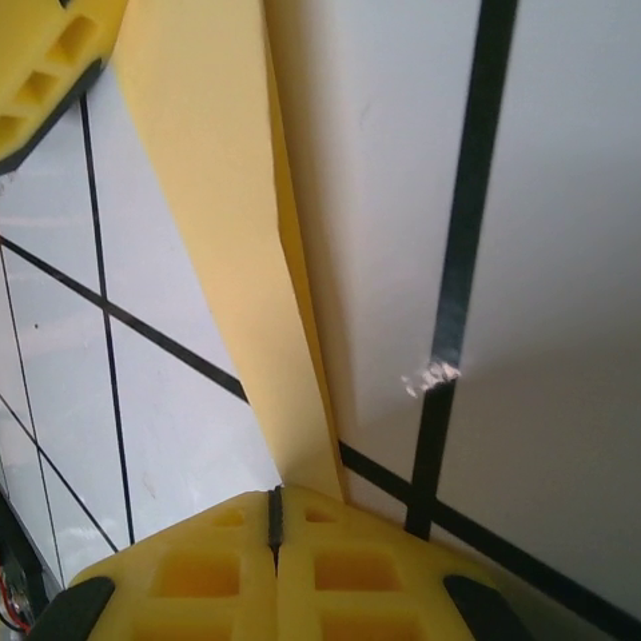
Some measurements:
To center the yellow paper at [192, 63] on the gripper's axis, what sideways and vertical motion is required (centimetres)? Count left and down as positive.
1.4, -7.2

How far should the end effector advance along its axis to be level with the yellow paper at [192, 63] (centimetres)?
2.8

